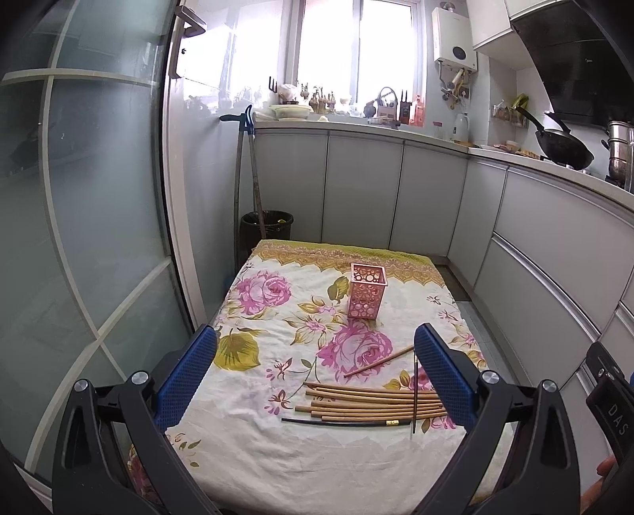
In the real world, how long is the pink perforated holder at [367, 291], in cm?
12.7 centimetres
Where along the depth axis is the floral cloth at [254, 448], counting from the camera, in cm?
25.6 centimetres
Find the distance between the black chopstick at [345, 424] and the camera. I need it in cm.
30.5 centimetres
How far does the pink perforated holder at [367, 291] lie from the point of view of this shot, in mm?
504 millimetres
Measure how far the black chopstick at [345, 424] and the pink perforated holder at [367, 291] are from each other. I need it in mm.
275 millimetres
